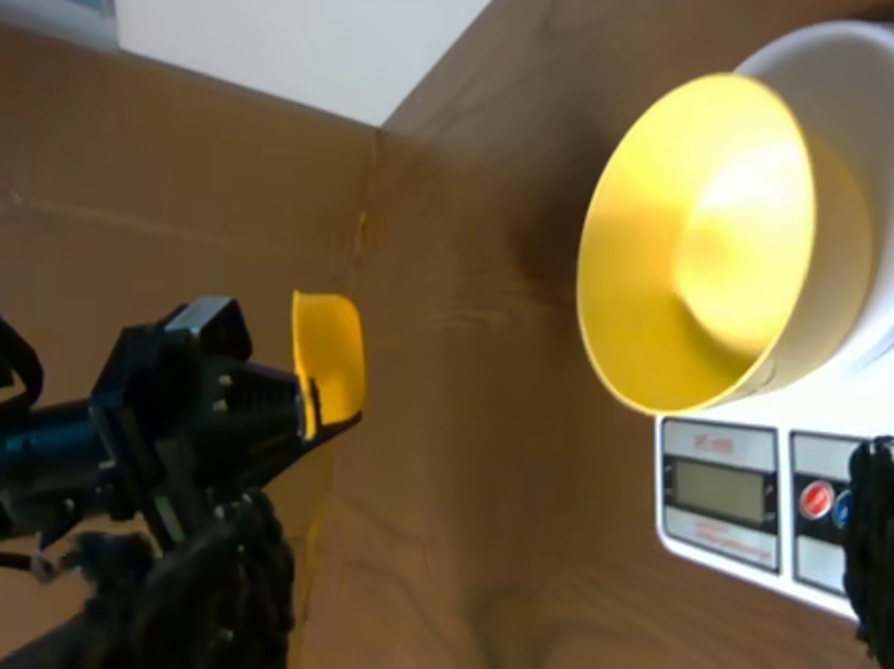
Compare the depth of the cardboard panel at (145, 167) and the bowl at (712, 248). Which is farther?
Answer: the cardboard panel
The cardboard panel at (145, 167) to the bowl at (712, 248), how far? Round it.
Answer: about 0.81 m
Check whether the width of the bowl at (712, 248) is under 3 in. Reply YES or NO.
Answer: NO
